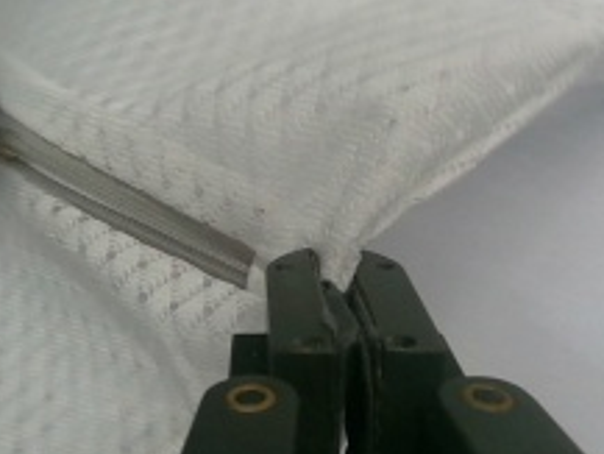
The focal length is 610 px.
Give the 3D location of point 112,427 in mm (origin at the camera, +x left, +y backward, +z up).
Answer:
(43, -132, -45)

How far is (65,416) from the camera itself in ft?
0.44

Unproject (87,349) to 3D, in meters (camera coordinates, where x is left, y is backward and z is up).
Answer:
(0.053, -0.144, -0.030)

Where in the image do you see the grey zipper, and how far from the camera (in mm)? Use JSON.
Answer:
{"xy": [121, 213], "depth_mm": 156}

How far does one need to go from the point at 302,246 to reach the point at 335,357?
49 mm

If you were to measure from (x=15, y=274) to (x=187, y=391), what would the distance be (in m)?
0.06

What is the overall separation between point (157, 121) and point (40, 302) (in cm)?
5.9

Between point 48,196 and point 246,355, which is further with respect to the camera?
point 48,196

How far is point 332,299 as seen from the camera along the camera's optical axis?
93 millimetres

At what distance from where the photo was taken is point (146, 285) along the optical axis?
0.455ft

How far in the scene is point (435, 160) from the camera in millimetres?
134

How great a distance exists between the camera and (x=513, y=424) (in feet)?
0.21

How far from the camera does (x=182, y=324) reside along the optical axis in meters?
0.13

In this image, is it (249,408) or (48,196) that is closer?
(249,408)

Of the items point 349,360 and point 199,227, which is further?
point 199,227

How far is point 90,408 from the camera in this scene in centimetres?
13.5

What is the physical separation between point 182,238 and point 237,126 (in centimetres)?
3.7

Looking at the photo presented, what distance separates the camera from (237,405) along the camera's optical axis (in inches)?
2.69
